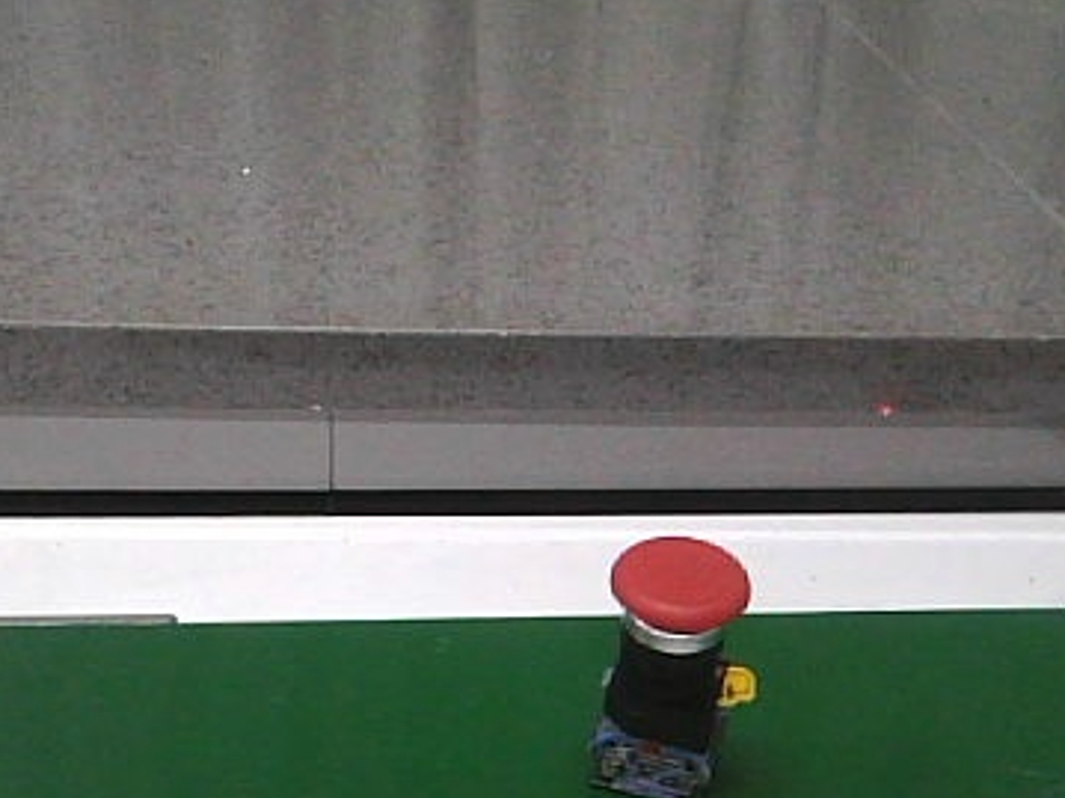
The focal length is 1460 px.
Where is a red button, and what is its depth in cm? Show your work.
Location: (680, 582)
Edge pixels: (612, 585), (749, 585)
Size in the image = 749 − 612 = 137 px
Real size ≈ 3.8 cm
Depth = focal length × real size ÷ size in the image = 1460 × 3.8 ÷ 137 = 40.5 cm
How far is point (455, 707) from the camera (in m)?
0.465
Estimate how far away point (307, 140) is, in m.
0.812
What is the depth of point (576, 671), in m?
0.481
